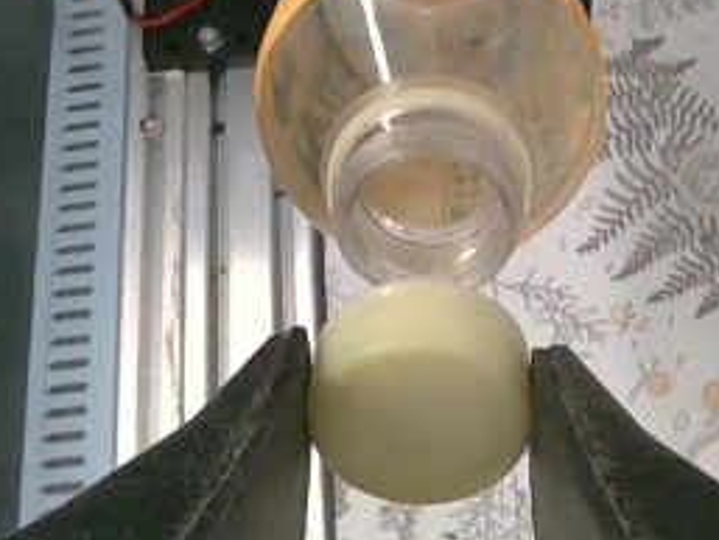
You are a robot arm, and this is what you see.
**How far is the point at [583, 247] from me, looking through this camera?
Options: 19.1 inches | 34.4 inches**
19.1 inches

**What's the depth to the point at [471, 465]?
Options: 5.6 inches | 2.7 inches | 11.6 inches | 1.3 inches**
5.6 inches

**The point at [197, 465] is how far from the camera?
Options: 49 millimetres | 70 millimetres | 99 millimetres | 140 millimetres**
99 millimetres

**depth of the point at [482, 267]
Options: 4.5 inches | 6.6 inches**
6.6 inches

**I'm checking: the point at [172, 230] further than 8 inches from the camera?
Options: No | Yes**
Yes

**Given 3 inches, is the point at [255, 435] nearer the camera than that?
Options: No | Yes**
No

